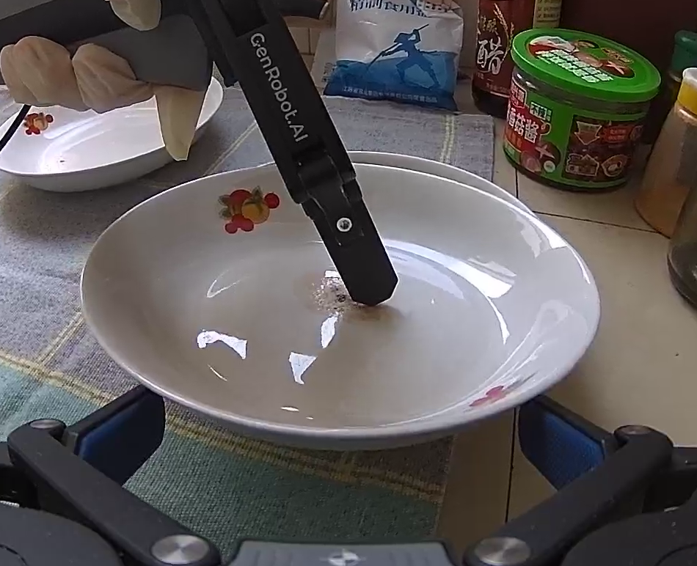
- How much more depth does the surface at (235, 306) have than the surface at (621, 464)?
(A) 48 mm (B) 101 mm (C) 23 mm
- B
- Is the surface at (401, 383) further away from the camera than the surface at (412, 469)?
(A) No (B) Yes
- A
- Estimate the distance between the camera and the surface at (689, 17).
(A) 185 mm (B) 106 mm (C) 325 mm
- C
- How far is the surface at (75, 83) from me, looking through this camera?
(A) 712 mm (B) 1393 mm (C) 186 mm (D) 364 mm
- C
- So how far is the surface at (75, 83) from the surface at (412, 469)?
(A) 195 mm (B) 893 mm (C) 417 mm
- A
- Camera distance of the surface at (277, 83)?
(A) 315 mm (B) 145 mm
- B
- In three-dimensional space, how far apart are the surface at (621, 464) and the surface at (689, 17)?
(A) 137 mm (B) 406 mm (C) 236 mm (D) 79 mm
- B
